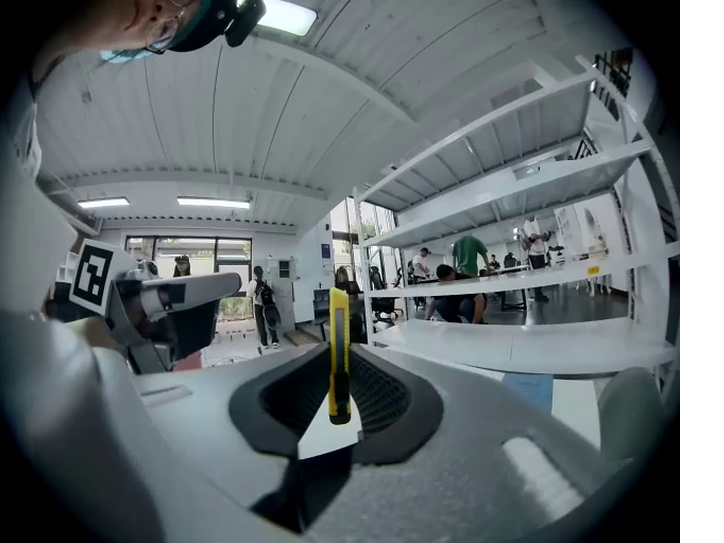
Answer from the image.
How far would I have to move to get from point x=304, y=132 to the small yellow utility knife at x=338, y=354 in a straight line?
about 2.17 m

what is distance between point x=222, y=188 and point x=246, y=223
about 1.42 m

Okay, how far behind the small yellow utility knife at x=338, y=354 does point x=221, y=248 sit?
about 3.43 m

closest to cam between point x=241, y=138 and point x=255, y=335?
point x=241, y=138

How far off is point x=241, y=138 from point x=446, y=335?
about 2.77 m

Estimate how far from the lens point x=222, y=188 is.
about 2.21 m

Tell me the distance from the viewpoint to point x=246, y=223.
about 3.58 m

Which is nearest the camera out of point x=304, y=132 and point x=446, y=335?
point x=446, y=335

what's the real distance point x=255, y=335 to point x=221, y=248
about 2.32 m

